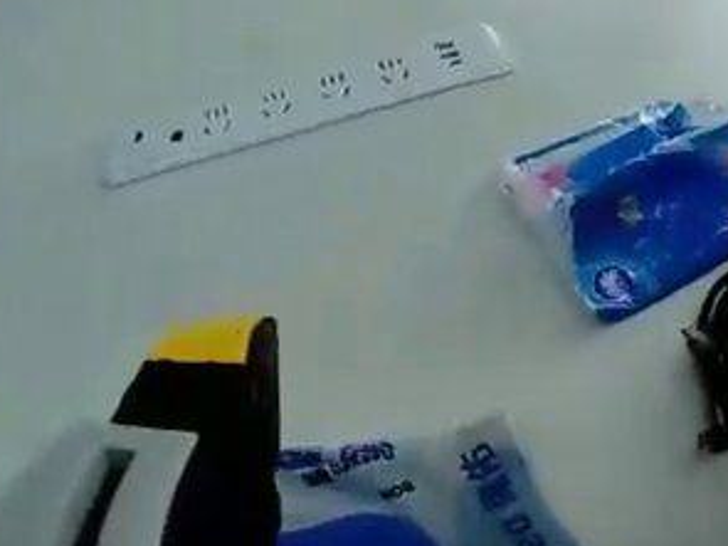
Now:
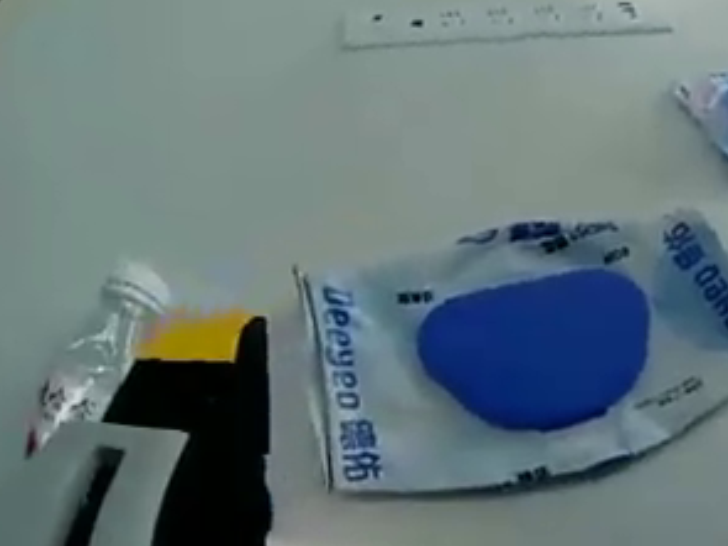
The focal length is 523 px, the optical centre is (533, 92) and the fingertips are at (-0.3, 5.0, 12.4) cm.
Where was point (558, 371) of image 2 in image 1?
out of view
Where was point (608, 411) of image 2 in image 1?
out of view
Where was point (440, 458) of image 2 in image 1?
out of view
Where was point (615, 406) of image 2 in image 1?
out of view
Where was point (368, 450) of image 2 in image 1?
out of view
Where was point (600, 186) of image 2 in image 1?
[396, 356]
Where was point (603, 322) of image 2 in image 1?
out of view
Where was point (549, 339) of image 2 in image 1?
out of view
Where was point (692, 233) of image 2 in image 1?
[498, 460]
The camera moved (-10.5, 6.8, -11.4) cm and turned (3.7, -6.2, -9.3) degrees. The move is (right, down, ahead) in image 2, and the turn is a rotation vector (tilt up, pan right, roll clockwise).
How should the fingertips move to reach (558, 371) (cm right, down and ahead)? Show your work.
Same point in image 1: out of view, so can't triangulate
Estimated depth: about 20.6 cm
Right of the camera: about 1.1 cm
Down from the camera: about 12.3 cm
From the fingertips = (right, down, depth) - fingertips = (1.1, 12.3, 20.6) - (-0.3, 5.0, 12.4) = (1.4, 7.3, 8.2) cm
Would the fingertips close on that exact spot? no
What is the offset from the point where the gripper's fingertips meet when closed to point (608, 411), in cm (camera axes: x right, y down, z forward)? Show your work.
Same point in image 1: out of view, so can't triangulate
Estimated depth: about 19.7 cm
Right of the camera: about 3.3 cm
Down from the camera: about 14.0 cm
From the fingertips = (right, down, depth) - fingertips = (3.3, 14.0, 19.7) - (-0.3, 5.0, 12.4) = (3.6, 9.0, 7.3) cm
Would the fingertips close on that exact spot? no
